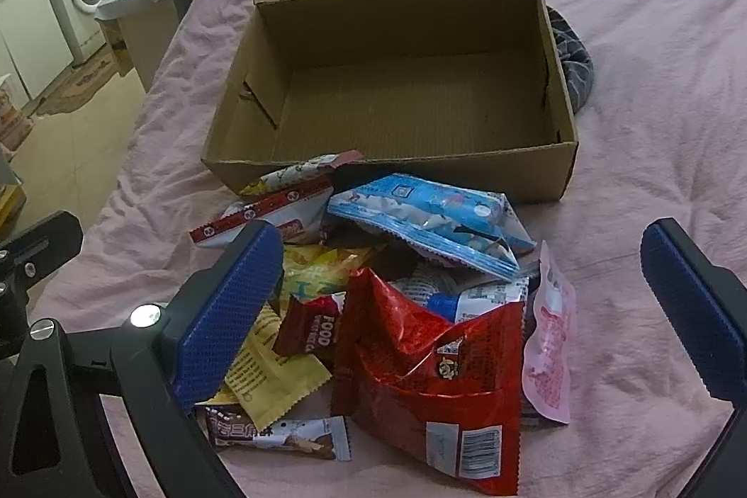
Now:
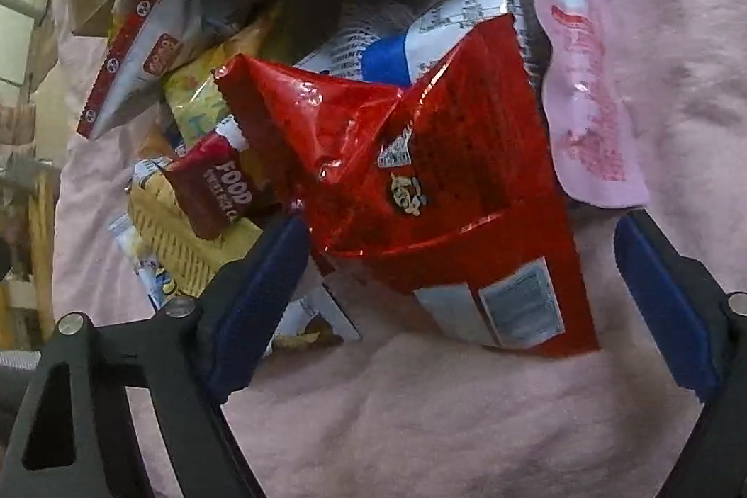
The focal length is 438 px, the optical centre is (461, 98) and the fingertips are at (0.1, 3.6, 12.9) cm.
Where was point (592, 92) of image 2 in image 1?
[550, 354]
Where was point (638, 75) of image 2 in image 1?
[583, 356]
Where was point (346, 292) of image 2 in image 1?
[352, 429]
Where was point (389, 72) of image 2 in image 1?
[443, 311]
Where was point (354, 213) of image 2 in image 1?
[414, 370]
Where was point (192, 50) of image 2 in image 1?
[305, 238]
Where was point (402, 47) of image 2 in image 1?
[456, 301]
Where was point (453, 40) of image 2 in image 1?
[489, 307]
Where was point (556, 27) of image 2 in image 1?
[541, 317]
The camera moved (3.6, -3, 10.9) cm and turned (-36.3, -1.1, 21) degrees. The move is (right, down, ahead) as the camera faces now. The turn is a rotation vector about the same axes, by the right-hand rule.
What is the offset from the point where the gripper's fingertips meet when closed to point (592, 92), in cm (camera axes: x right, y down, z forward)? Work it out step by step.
Same point in image 1: (550, 354)
Lens distortion: too large to triangulate
Estimated depth ≈ 14.2 cm
Right of the camera ≈ 4.4 cm
Down from the camera ≈ -0.2 cm
Offset = (right, down, depth) - fingertips = (4.4, -0.2, 14.2) - (0.1, 3.6, 12.9) = (4.3, -3.8, 1.3) cm
If I closed now, would that point be between the fingertips? no
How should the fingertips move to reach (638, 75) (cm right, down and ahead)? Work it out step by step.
Same point in image 1: (583, 356)
Lens distortion: too large to triangulate
Estimated depth ≈ 16.0 cm
Right of the camera ≈ 6.9 cm
Down from the camera ≈ -0.9 cm
Offset = (right, down, depth) - fingertips = (6.9, -0.9, 16.0) - (0.1, 3.6, 12.9) = (6.8, -4.5, 3.1) cm
If I closed now, would that point be between the fingertips? no
